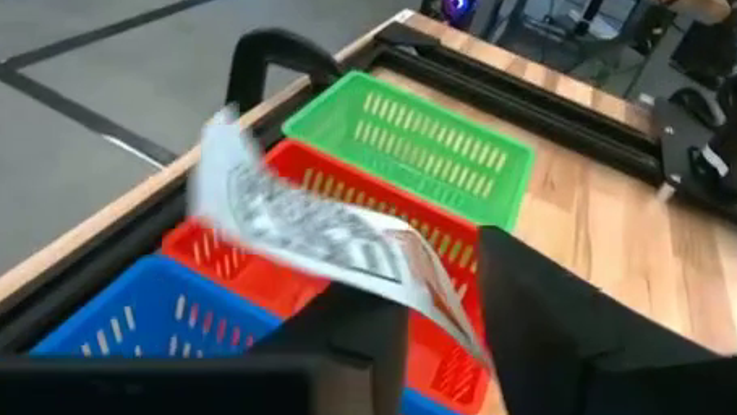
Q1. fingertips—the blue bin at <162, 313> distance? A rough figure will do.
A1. Roughly 7 in.

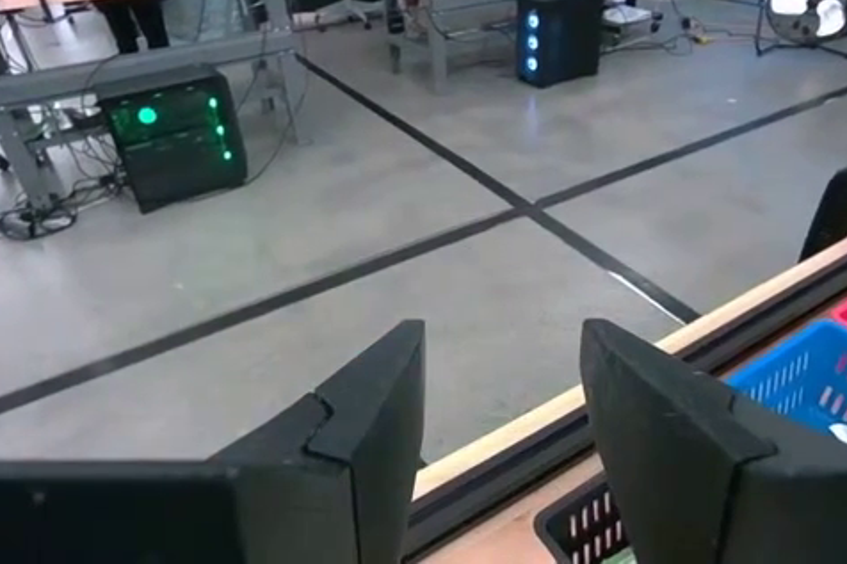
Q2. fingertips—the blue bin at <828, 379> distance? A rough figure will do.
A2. Roughly 12 in.

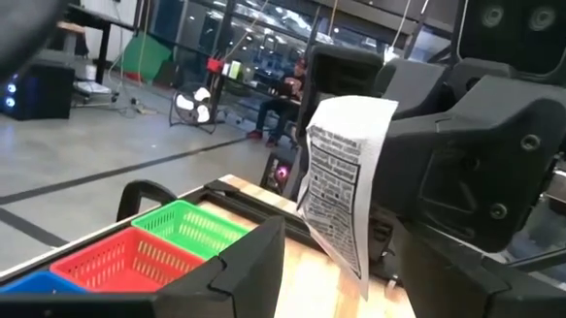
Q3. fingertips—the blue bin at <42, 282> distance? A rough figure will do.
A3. Roughly 13 in.

